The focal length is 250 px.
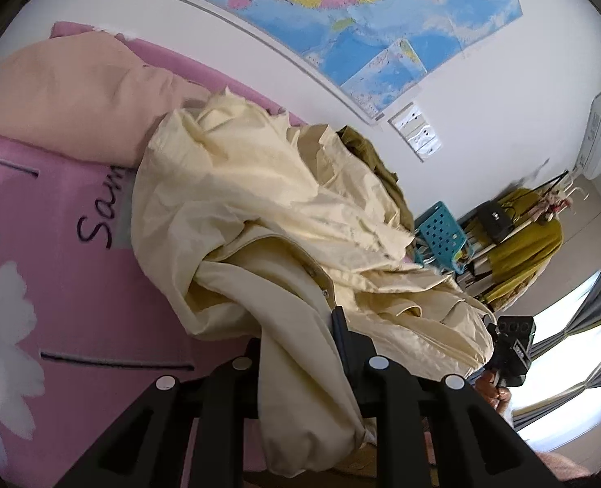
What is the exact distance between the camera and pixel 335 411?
0.206 feet

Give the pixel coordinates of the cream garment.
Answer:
(246, 200)

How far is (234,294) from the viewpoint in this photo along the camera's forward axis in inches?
3.58

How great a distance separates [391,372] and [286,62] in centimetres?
50.6

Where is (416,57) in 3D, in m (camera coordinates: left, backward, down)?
(-0.259, -0.408, -0.425)

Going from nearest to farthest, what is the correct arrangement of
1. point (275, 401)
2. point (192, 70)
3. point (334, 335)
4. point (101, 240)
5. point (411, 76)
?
point (275, 401)
point (334, 335)
point (101, 240)
point (192, 70)
point (411, 76)

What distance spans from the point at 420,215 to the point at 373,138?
57.5cm

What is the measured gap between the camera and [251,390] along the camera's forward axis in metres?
0.069

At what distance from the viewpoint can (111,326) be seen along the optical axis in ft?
0.426

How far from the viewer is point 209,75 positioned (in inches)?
13.80

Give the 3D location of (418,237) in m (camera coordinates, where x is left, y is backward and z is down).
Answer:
(-0.530, -1.044, -0.032)

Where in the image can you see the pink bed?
(82, 289)

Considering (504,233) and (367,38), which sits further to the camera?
(504,233)

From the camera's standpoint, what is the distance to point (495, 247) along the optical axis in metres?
1.004

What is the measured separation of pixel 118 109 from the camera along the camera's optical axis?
0.165 m

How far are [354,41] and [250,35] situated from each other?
20.2 cm

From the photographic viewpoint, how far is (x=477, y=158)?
76.6 cm

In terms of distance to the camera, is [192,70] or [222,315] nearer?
[222,315]

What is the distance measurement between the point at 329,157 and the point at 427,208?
753 mm
